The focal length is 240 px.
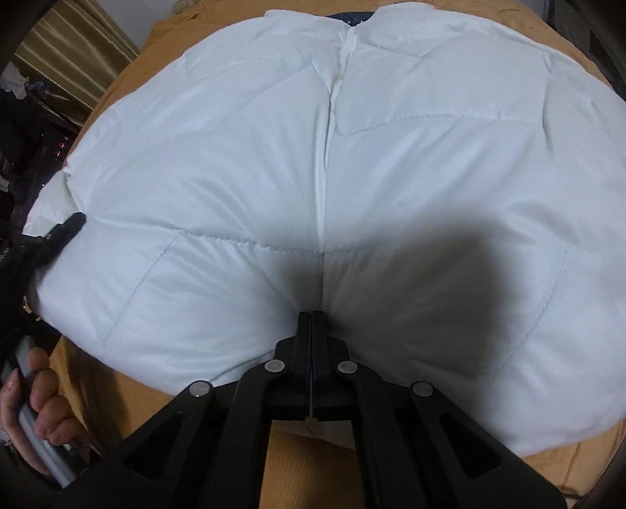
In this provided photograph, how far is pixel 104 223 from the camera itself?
0.431 ft

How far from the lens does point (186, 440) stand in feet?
0.136

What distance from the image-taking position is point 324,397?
0.069 metres

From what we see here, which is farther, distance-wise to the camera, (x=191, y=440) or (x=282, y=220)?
(x=282, y=220)

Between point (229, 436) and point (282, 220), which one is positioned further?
point (282, 220)

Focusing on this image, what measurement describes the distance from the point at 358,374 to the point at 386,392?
0.012m

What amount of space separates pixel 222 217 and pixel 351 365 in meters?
0.101

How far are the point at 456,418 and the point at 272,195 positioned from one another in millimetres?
131

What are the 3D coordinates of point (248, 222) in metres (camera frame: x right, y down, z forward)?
(-0.034, -0.019, 0.128)

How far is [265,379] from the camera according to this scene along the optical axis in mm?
69

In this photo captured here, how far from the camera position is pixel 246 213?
128 millimetres

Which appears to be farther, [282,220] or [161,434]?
[282,220]

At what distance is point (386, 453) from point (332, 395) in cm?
3.1

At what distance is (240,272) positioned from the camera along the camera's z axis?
123 mm

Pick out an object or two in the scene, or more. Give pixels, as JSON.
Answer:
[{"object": "white puffer jacket", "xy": [313, 176]}]

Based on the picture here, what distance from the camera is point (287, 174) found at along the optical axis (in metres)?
0.130

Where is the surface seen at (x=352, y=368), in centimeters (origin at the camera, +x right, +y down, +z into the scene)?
(1.4, 3.8, 7.5)

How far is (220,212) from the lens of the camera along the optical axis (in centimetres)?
12.9
